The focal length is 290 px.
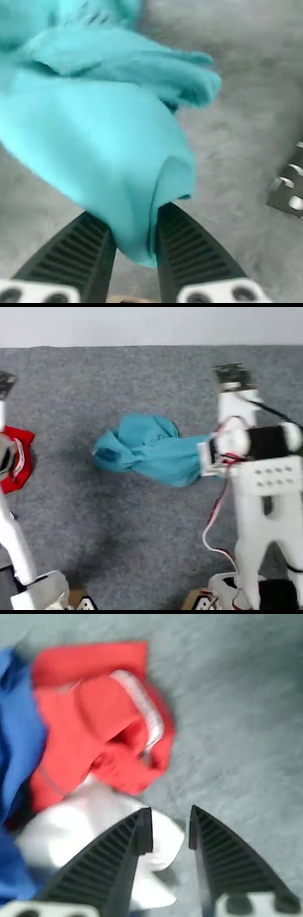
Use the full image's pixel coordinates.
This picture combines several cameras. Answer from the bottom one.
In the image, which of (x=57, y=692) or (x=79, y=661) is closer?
(x=57, y=692)

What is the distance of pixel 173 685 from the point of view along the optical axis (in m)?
0.25

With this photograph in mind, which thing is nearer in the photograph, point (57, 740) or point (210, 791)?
point (57, 740)

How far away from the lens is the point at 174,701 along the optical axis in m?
0.26

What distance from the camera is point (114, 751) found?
0.771 ft

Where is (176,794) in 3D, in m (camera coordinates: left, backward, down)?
(-0.023, -0.264, 0.026)

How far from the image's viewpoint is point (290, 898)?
7.4 cm

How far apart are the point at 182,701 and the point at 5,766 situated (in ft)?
0.50

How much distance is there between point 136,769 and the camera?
243mm

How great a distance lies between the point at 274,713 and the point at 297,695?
0.072ft

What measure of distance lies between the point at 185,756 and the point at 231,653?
9.4cm

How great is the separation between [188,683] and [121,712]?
0.07 meters

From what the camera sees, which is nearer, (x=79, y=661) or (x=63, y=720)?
(x=63, y=720)

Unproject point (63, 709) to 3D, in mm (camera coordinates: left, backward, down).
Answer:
(67, -227, -42)

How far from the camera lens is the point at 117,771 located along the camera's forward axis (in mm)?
247

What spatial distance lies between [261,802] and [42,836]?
18.3 centimetres

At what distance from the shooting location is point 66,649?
269 millimetres

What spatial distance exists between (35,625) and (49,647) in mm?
27

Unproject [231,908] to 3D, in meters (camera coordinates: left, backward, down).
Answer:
(-0.020, -0.072, 0.036)

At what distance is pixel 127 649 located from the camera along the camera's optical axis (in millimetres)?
252

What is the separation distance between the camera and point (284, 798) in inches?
9.45
